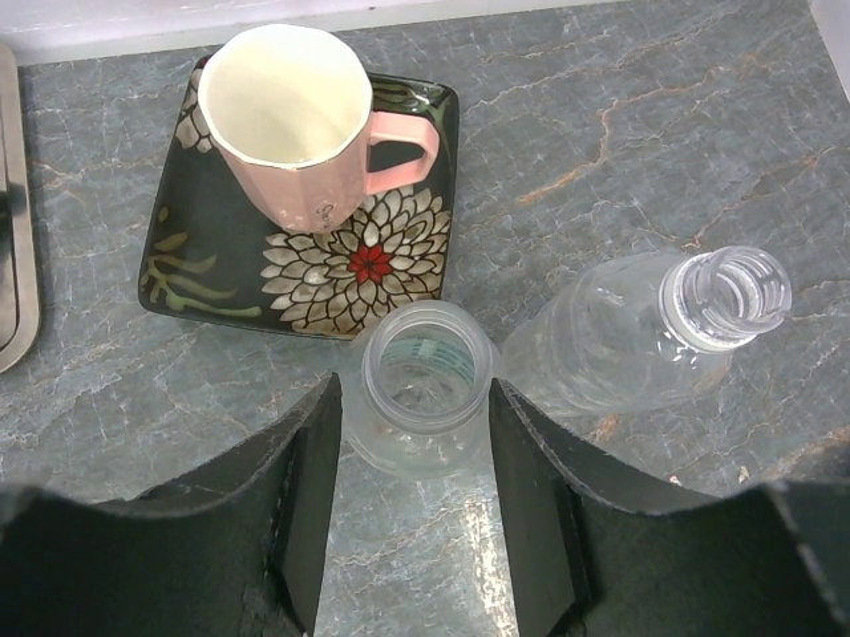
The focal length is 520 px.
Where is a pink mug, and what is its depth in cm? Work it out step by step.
Location: (284, 92)
Endpoints: (219, 50), (374, 192)
Size in the image = √((374 - 219)² + (192 - 50)²) = 210 px
Physical size ≈ 11.3 cm
Depth = focal length × physical size / size in the image = 520 × 11.3 / 210 = 28.0 cm
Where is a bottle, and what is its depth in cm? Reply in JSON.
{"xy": [642, 335], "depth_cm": 17.8}
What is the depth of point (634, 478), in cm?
8.1
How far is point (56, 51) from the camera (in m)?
0.392
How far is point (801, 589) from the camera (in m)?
0.033
